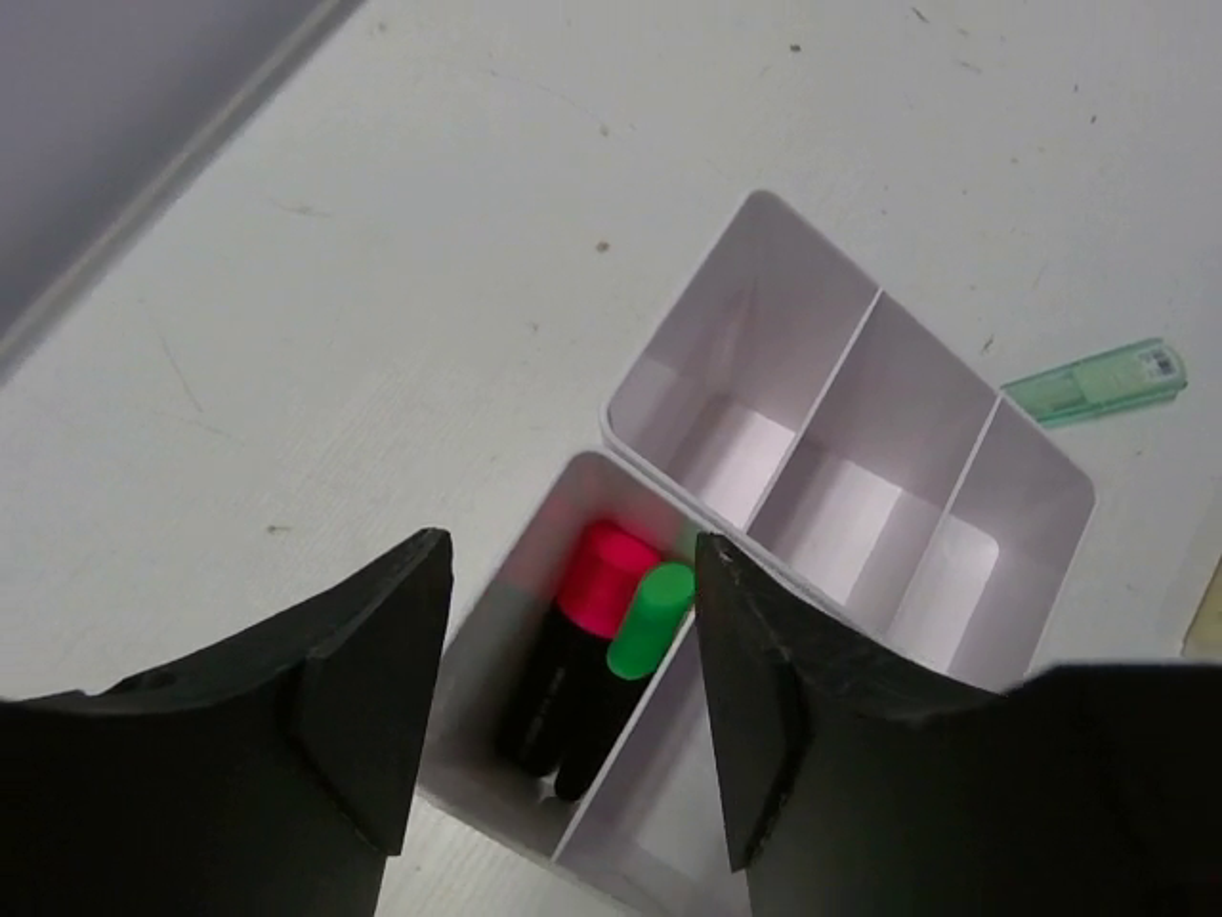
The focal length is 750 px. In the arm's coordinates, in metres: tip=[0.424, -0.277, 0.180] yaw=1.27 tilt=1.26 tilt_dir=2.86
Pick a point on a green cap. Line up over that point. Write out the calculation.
Green cap: at (663, 597)
Where the gripper would land: (595, 635)
Gap right in the image ≈ 0.022 m
Gap up in the image ≈ 0.006 m
Image right, in the arm's axes = (cos(yaw), sin(yaw)) = (cos(1.27), sin(1.27)) = (0.296, 0.955)
Image up, in the arm's axes = (-sin(yaw), cos(yaw)) = (-0.955, 0.296)
Move = gap right · image right + gap up · image up = 0.022 · (0.296, 0.955) + 0.006 · (-0.955, 0.296) = (0.001, 0.023) m
Target = tip + move = (0.424, -0.277) + (0.001, 0.023) = (0.425, -0.254) m
Distance to move = √(0.001² + 0.023²) = 0.023 m
Already lined up (within 0.02 m)? 0.023 ≥ 0.02, so no
